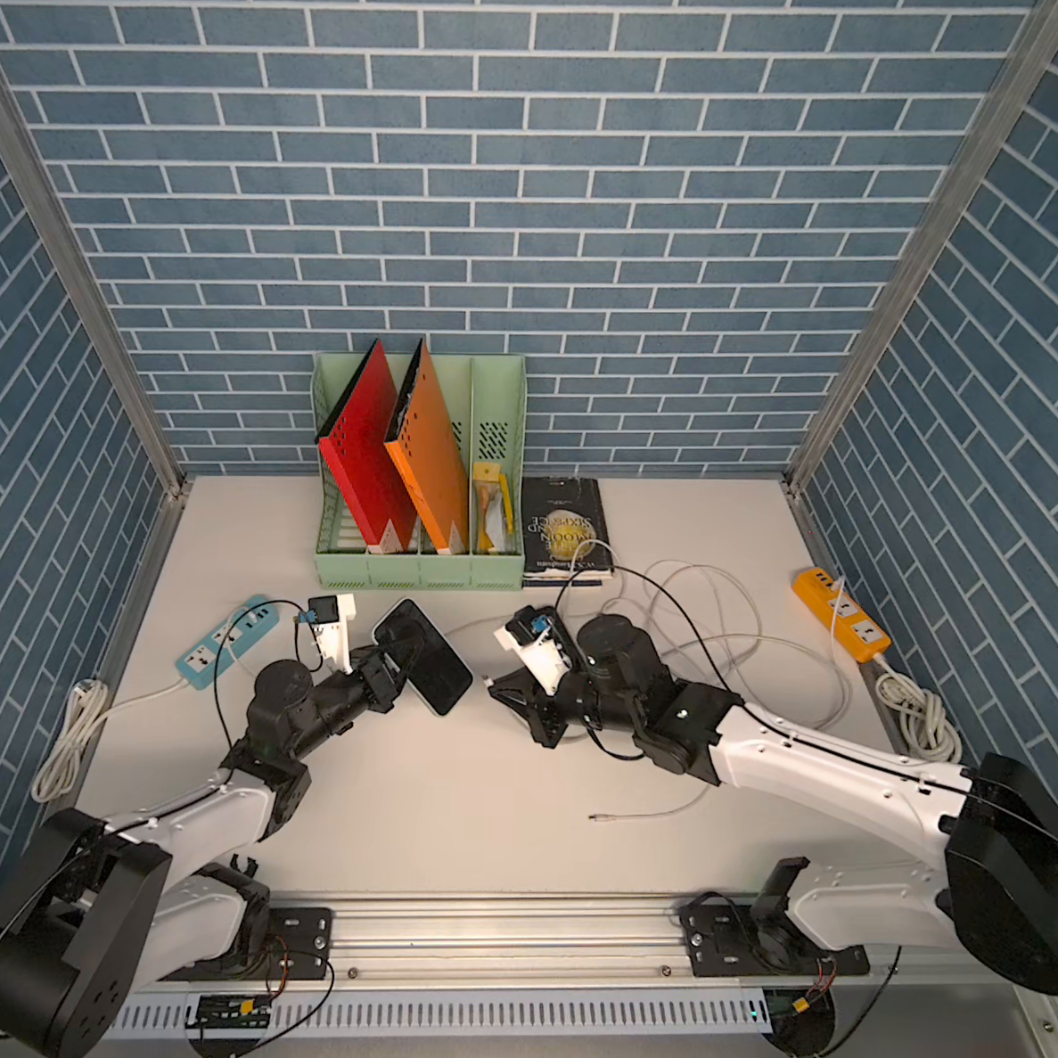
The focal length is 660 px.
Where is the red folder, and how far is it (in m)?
(352, 438), 0.885 m
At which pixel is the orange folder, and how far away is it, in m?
(420, 441), 0.892 m
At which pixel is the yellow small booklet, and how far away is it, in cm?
(495, 500), 114.8 cm
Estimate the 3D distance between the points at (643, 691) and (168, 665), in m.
0.708
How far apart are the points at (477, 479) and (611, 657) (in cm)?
63.2
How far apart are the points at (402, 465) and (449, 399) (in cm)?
26.6
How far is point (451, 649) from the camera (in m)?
0.831
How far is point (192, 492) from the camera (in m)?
1.224
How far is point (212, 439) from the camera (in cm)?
121.1
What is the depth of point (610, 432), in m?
1.200
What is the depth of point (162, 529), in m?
1.217
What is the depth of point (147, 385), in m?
1.113
